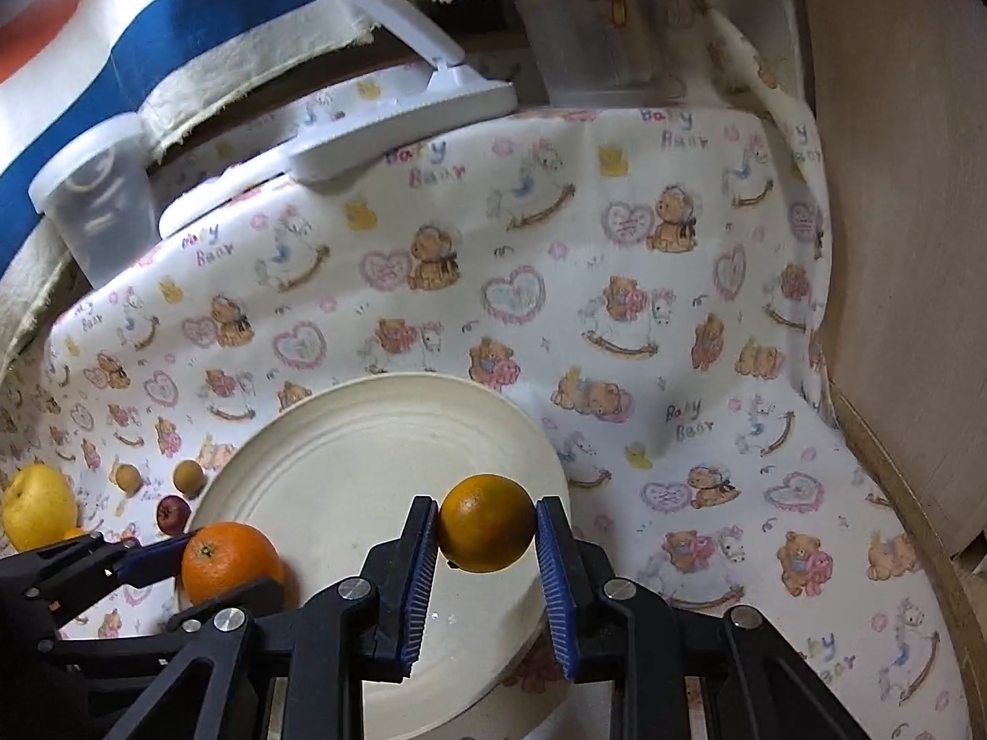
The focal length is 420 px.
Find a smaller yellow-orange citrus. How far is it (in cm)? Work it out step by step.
Pixel: (485, 526)
Endpoints: (486, 473), (486, 573)
Size in the image = 573 - 473 = 100 px
Physical size: about 2.9 cm
Depth = focal length * physical size / size in the image = 420 * 2.9 / 100 = 12.2 cm
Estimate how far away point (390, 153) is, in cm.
18.0
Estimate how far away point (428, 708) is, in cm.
11.5
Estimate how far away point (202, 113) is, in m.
0.18
